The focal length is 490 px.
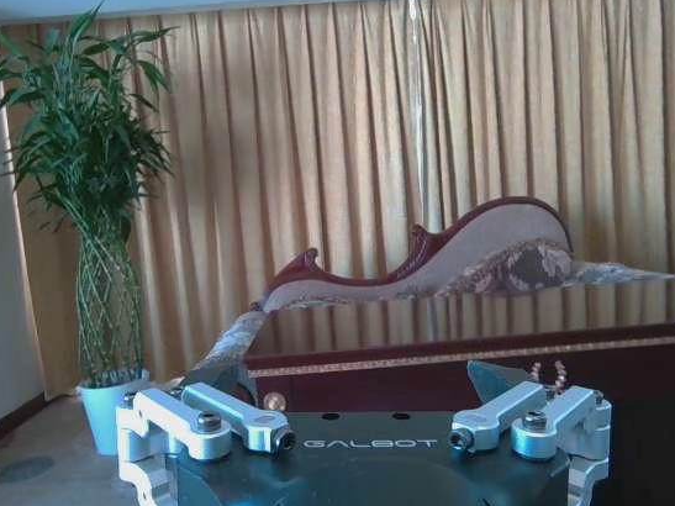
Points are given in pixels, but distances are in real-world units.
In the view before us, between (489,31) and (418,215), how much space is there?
122.3cm

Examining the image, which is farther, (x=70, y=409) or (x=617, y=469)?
(x=70, y=409)

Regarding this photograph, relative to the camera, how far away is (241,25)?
294.6 cm

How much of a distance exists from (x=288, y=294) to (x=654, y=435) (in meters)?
1.587

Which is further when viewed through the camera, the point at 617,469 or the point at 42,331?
the point at 42,331

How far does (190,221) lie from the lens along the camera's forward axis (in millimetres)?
3023

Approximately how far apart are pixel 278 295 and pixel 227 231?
78.5cm

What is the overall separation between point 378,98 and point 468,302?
6.763 ft

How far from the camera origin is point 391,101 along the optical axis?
2992mm

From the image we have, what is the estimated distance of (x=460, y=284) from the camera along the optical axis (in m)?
2.297

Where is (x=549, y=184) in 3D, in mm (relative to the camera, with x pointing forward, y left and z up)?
(3101, -1347, 434)

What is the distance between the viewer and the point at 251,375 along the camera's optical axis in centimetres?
93.5

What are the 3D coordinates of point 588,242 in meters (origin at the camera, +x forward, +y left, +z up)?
(3.147, -1.616, 0.066)

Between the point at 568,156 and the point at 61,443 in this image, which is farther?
the point at 568,156

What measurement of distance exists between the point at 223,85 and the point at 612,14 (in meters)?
2.457

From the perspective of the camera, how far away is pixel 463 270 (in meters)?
2.427

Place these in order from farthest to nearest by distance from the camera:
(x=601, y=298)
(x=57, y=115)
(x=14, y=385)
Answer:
1. (x=14, y=385)
2. (x=57, y=115)
3. (x=601, y=298)

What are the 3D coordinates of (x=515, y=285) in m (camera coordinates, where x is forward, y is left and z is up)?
(2.258, -0.822, -0.153)

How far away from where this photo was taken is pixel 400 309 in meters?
1.237

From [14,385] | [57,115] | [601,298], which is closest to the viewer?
[601,298]

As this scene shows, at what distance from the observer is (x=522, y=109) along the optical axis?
307.0cm

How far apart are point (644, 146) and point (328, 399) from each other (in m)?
3.076

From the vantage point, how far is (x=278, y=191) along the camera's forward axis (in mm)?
3036
